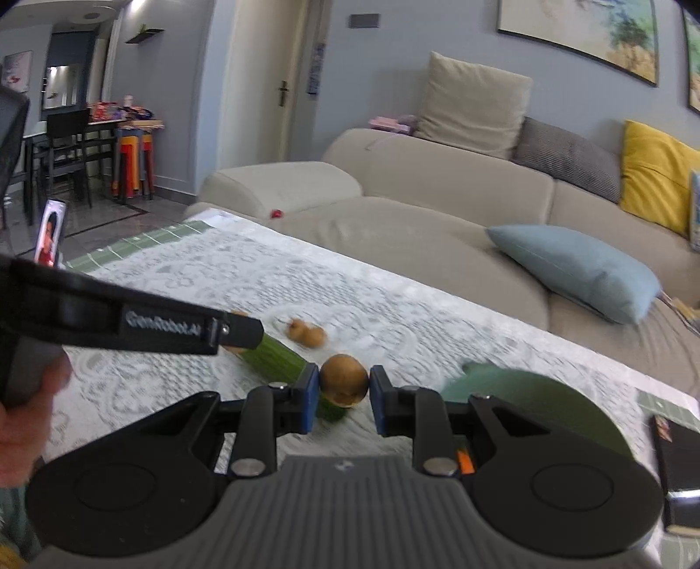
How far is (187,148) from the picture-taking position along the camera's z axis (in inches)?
83.33

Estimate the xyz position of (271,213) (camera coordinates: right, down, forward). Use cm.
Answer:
(-21.0, -23.1, 89.7)

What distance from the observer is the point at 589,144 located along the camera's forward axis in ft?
3.125

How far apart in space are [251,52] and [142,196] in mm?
1537

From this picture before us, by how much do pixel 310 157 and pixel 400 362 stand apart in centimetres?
156.8

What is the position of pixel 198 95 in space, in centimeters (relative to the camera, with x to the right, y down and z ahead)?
(-106.2, -144.3, 188.4)

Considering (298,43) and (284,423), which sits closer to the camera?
(284,423)

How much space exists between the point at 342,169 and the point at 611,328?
119.4 cm

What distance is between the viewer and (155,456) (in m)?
0.054

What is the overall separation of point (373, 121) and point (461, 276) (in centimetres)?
106.8

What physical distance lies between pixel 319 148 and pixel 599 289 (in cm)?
151.7

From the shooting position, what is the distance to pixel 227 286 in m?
0.483

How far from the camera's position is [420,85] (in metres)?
1.269

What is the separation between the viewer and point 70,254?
1.434 metres

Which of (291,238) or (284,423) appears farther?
(291,238)

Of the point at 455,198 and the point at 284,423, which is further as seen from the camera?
the point at 455,198

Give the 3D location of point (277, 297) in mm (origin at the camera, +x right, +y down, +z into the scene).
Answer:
(-100, 4, 477)

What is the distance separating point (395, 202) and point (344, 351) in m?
0.893

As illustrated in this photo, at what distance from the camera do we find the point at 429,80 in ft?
3.773

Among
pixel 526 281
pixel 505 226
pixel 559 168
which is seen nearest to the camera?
pixel 526 281

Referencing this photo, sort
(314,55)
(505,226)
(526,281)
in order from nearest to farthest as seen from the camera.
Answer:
(526,281) → (505,226) → (314,55)

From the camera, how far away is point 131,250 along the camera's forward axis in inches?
21.70

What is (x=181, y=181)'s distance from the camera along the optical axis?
7.435 ft
